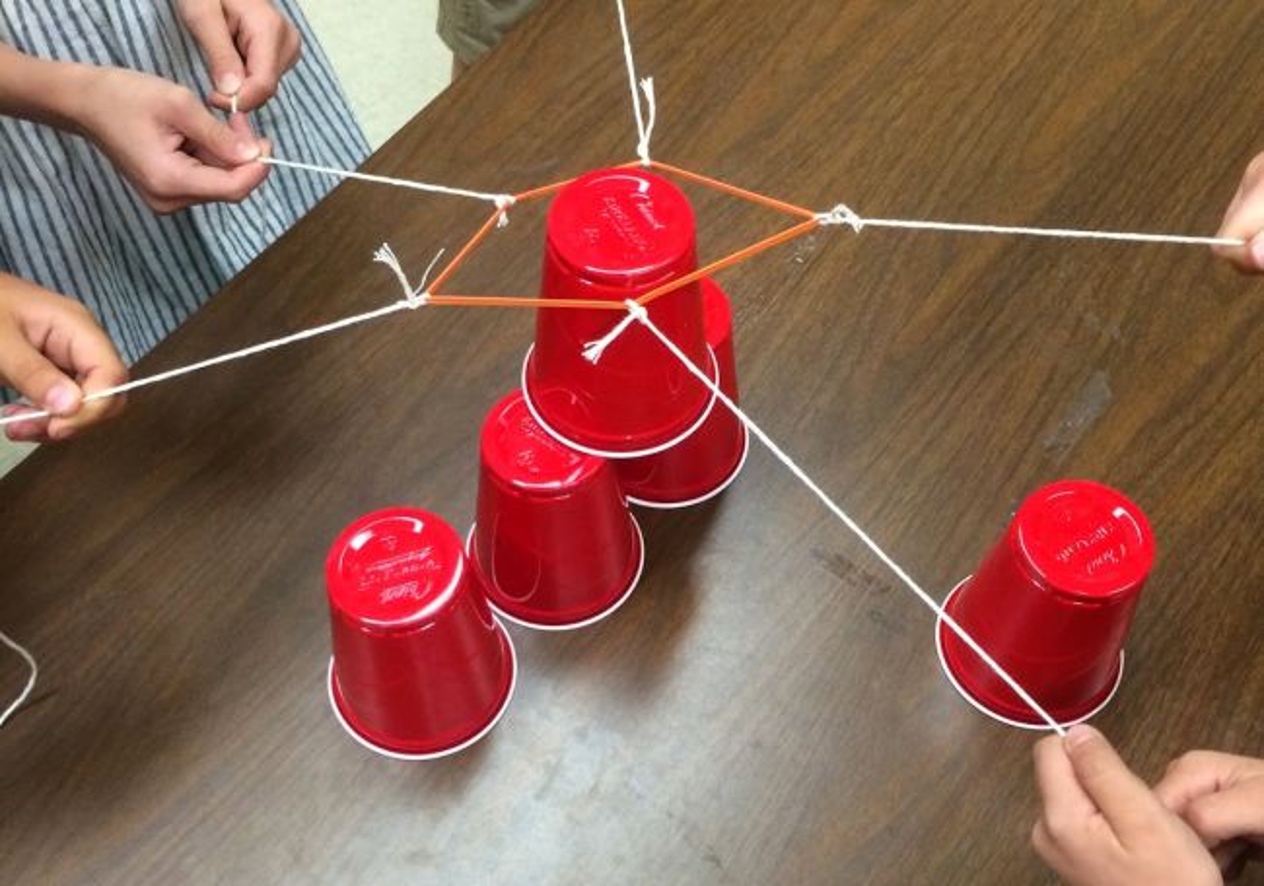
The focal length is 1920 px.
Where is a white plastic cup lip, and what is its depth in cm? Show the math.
Position in the image: (611, 453)
Endpoints: (531, 416), (710, 416)
Size in pixels = 710 - 531 = 179 px
Physical size: about 9.5 cm
Distance = focal length * physical size / size in pixels = 1920 * 9.5 / 179 = 101.9 cm
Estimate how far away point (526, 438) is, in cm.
102.9
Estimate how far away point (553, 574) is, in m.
1.05
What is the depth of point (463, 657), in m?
1.00
